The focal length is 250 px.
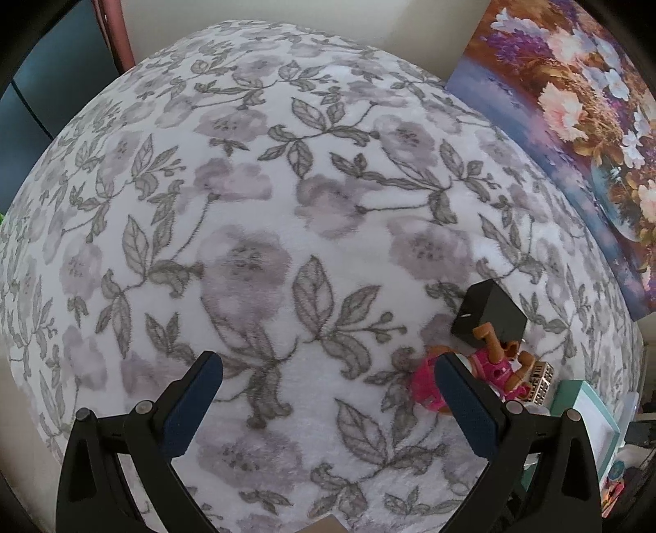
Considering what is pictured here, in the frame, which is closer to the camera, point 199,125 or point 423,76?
point 199,125

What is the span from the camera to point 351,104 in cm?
21.1

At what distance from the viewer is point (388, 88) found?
0.747ft

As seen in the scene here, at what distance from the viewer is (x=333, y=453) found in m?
0.135

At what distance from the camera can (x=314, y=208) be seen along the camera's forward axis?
17.4 centimetres

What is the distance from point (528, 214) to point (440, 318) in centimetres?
17.4

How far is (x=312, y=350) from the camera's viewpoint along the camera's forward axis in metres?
0.151

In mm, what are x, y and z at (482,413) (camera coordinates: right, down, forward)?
(52, 44, 64)

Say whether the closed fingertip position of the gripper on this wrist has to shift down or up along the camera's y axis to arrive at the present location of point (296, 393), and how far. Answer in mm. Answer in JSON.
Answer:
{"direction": "down", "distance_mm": 34}

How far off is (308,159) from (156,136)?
0.167 metres

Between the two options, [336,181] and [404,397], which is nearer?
[404,397]

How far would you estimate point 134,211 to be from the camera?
16.0 cm

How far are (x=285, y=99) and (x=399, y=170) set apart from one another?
139mm

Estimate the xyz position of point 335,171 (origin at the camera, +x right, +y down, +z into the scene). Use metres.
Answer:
(0.007, -0.086, 0.185)

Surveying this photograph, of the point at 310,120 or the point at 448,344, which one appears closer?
the point at 448,344

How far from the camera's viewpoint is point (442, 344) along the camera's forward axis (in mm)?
160

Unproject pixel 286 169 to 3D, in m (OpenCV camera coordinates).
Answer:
(-0.032, -0.088, 0.181)

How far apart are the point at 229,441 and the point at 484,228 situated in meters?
0.258

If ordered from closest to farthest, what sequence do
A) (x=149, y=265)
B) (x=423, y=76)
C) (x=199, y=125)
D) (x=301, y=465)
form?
(x=301, y=465), (x=149, y=265), (x=199, y=125), (x=423, y=76)

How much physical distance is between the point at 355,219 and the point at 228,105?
185 millimetres

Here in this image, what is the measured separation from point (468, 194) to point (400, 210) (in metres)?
0.079

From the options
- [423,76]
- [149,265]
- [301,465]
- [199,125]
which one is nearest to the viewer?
[301,465]

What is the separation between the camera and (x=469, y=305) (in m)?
0.158

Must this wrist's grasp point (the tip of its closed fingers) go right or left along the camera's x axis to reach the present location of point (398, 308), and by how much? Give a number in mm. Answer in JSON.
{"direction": "right", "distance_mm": 48}

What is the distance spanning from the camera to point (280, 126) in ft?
0.635

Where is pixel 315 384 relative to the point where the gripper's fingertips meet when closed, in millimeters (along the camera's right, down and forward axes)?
(-7, 29, 15)

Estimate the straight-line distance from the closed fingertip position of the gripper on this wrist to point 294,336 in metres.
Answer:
0.029
